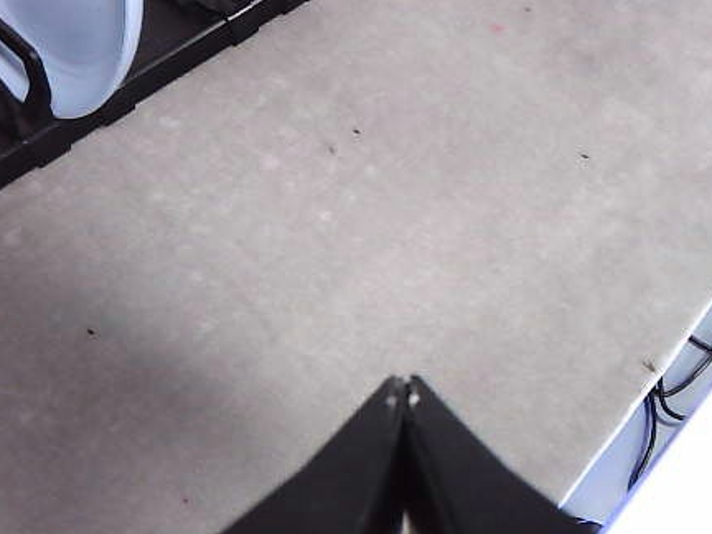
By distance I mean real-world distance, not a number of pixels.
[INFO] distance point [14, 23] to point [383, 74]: 24.0 centimetres.
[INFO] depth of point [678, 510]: 41.0 centimetres.
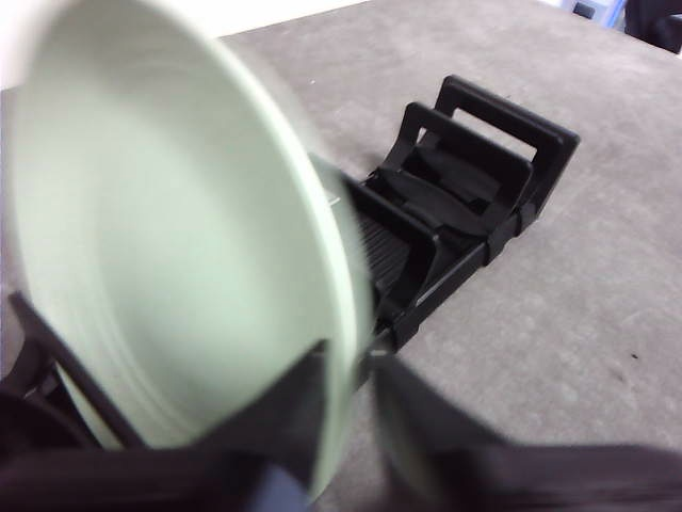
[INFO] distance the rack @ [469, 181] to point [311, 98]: 21.0 centimetres.
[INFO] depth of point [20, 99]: 18.0 centimetres.
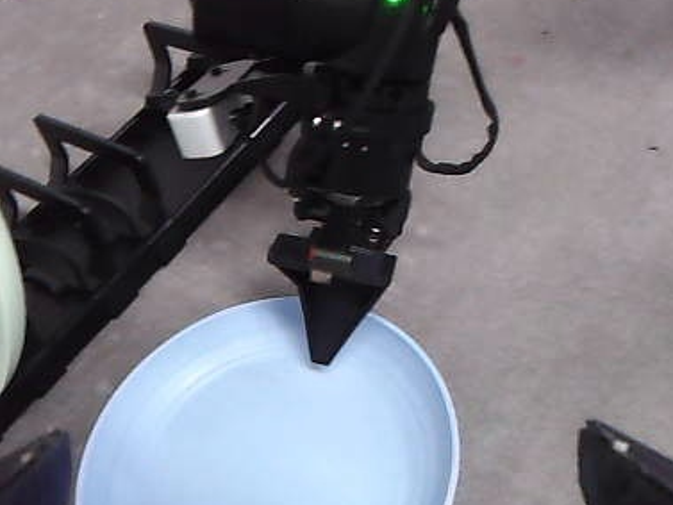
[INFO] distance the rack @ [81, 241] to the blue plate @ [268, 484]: 21.8 centimetres.
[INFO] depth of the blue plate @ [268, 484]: 42.0 centimetres.
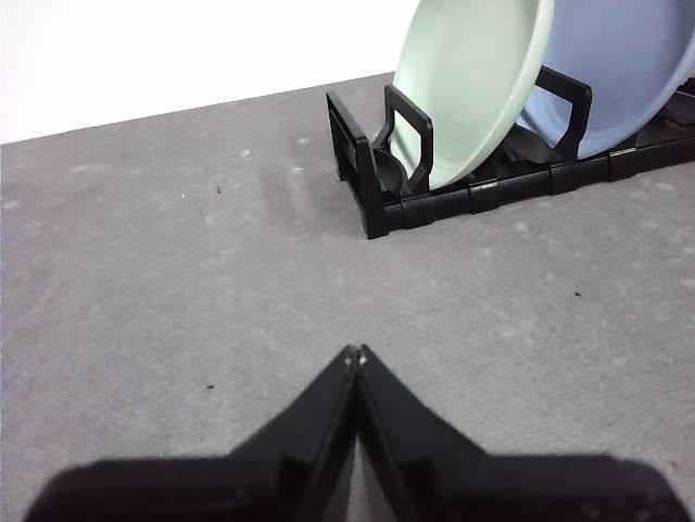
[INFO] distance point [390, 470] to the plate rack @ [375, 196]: 28.8 centimetres.
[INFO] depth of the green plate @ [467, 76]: 38.2 centimetres.
